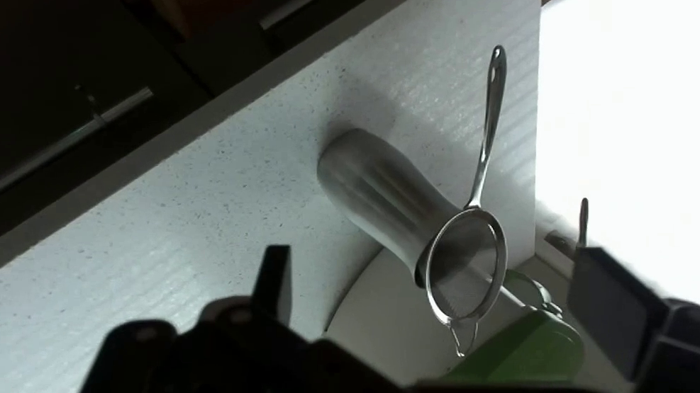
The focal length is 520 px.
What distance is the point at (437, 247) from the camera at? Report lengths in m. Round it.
0.49
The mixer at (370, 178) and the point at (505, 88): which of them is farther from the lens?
point at (505, 88)
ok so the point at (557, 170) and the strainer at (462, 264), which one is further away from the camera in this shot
point at (557, 170)
